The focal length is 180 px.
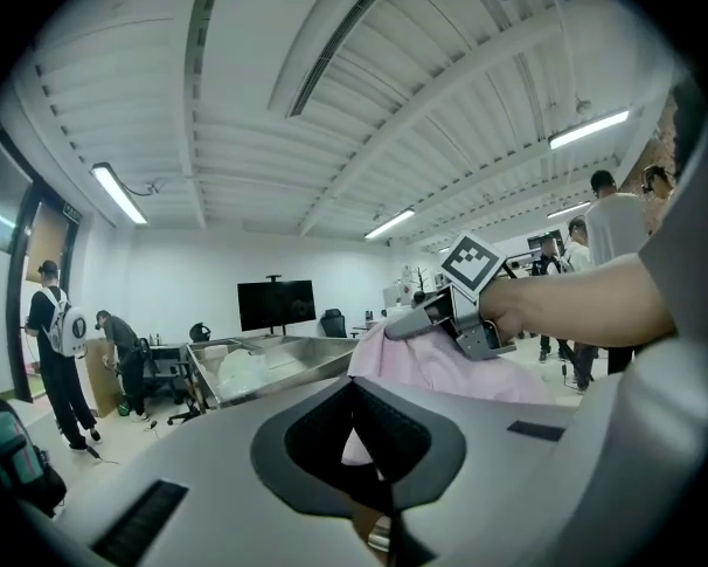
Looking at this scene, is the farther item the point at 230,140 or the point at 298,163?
the point at 298,163

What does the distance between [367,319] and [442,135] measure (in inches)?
148.03

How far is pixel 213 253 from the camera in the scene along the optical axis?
2.566m

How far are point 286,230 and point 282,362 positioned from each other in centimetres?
333.5

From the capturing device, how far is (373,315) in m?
4.345

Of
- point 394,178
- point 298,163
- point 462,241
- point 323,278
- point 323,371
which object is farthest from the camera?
point 323,278

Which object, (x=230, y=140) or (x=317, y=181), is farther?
(x=317, y=181)

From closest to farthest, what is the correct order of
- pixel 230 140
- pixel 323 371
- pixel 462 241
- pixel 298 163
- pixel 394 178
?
1. pixel 462 241
2. pixel 323 371
3. pixel 230 140
4. pixel 298 163
5. pixel 394 178

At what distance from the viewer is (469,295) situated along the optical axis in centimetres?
17.5

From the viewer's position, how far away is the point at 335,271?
3.953 metres

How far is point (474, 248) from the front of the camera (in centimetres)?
18.0

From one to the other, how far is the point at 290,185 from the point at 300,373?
2.653 meters

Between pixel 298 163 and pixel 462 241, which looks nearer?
pixel 462 241

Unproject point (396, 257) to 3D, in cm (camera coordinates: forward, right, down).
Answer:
(516.7, 126.9, -77.1)

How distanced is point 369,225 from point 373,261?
1.049 metres

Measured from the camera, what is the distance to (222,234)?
106.24 inches

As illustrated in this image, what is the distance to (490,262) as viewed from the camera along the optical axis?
16.7cm

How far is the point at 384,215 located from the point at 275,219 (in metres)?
2.225

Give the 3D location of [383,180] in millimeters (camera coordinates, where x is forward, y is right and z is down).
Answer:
(2459, 451, -1566)

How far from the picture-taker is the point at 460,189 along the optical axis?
249.6 centimetres

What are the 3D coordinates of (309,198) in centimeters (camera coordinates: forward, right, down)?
(268.4, -73.1, -139.4)

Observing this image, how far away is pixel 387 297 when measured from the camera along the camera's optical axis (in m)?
4.562

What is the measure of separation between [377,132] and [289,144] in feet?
3.173
